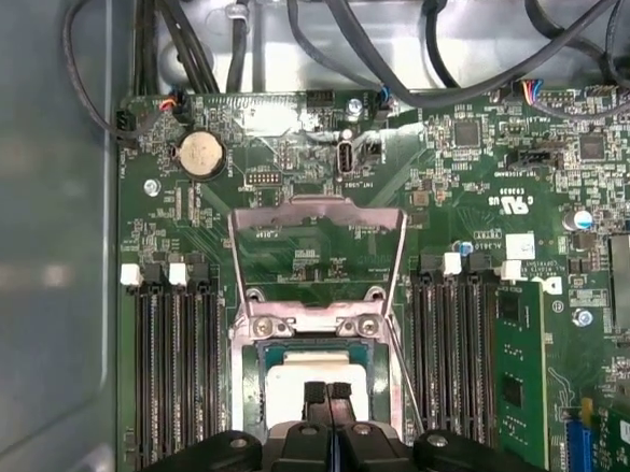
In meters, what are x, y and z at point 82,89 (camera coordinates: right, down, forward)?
(-0.089, -0.056, 0.160)

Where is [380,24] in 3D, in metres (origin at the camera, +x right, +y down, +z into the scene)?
(0.033, -0.108, 0.216)

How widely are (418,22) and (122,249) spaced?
0.183 meters

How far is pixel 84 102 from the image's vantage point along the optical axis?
0.531ft

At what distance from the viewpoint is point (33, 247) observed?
0.139 m

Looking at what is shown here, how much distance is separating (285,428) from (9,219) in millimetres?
103

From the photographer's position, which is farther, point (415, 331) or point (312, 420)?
point (415, 331)

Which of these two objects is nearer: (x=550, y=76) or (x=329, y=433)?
(x=329, y=433)

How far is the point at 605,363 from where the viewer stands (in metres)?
0.193

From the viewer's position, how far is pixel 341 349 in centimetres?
18.7

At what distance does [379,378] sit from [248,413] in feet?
0.197

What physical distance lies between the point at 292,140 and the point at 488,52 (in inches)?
4.34

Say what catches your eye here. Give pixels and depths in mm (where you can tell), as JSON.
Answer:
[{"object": "cpu cover", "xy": [284, 220], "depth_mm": 195}, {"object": "thin wire locking lever", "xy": [403, 373]}]

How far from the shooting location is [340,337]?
188mm

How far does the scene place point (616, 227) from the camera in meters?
0.197

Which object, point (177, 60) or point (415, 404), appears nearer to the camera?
point (415, 404)

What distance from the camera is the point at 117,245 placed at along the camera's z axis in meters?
0.195

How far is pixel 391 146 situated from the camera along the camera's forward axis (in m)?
0.199
